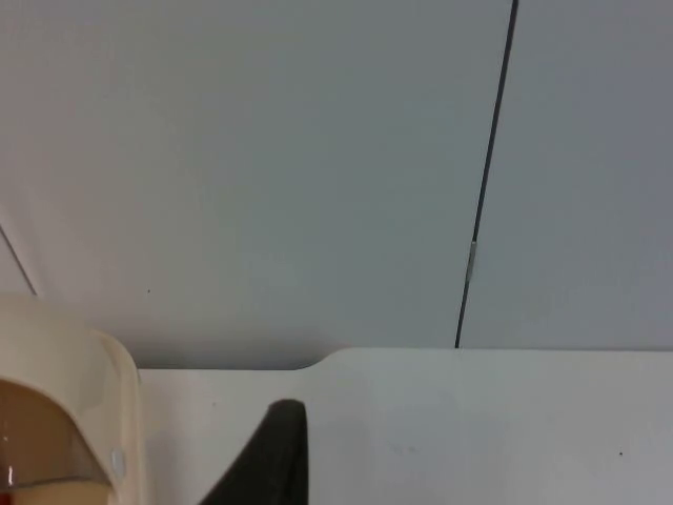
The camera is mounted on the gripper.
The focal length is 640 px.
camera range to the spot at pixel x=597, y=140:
46.1 cm
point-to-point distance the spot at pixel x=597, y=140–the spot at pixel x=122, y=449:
38.6 cm
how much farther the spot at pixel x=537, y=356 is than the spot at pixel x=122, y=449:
22.4 cm
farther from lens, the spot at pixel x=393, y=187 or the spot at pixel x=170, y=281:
the spot at pixel x=170, y=281
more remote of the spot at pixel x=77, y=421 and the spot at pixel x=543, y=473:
the spot at pixel x=543, y=473
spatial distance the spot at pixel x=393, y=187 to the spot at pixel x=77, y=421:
27.9 cm
